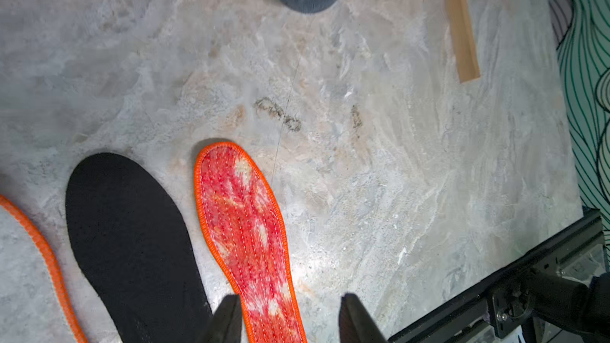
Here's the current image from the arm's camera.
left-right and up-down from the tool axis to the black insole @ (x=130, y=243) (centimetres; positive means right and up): (-13.1, -6.7)
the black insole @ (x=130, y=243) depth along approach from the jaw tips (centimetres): 9.9
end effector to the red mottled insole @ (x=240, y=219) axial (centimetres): 13.5
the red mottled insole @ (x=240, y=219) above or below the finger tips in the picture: above
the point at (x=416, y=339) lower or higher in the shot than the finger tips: lower
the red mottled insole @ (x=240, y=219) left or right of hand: left
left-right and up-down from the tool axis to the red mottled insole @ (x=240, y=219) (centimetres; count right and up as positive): (-4.6, -7.3)
